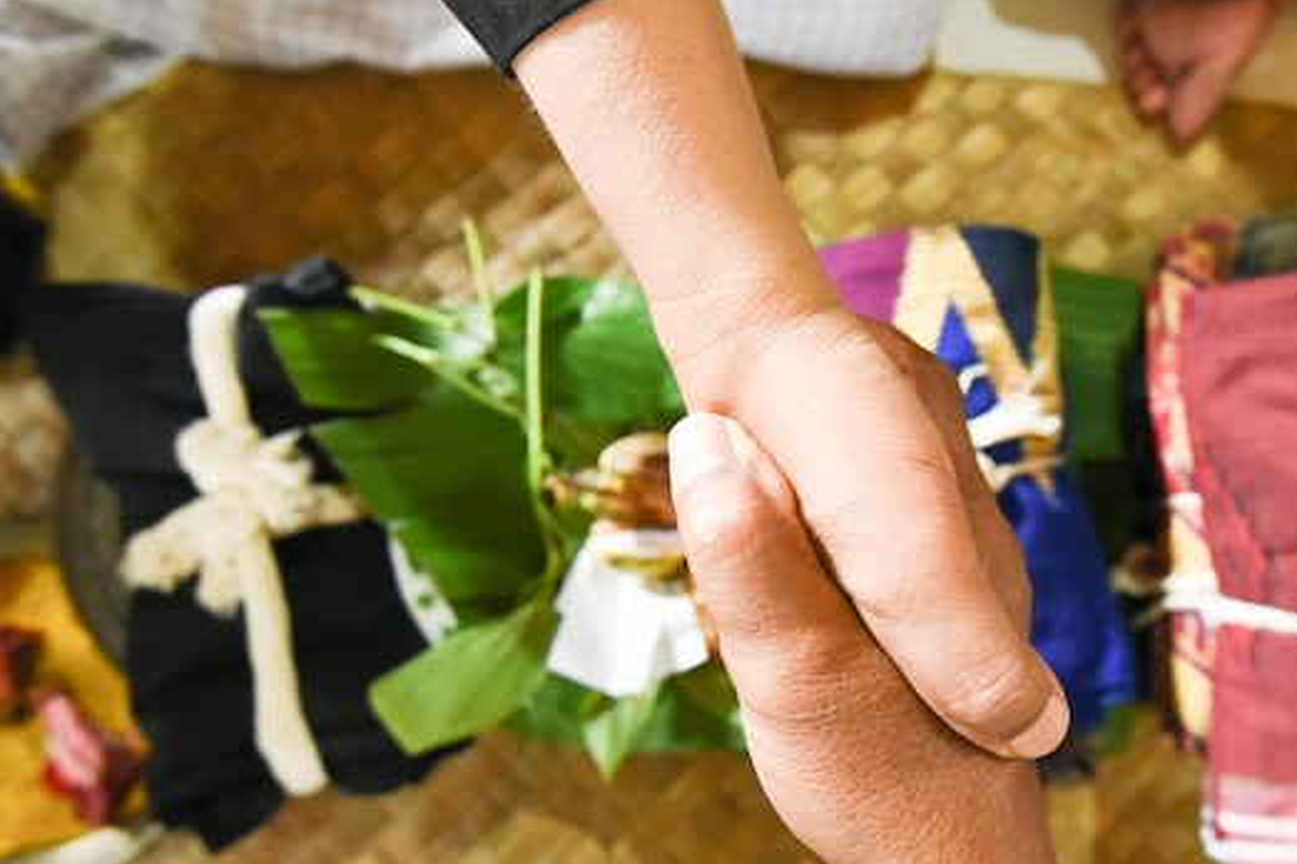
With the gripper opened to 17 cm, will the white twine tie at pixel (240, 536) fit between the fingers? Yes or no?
yes
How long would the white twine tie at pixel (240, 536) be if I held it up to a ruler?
25.5 cm
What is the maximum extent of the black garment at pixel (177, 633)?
28.3 cm
